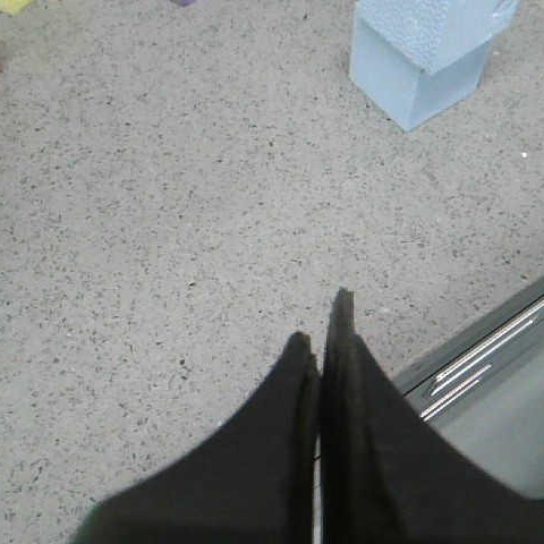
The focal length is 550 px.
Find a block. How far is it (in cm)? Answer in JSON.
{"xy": [409, 93], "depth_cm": 32.3}
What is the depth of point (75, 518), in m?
0.240
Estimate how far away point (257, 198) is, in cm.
32.3
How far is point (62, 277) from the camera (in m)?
0.295
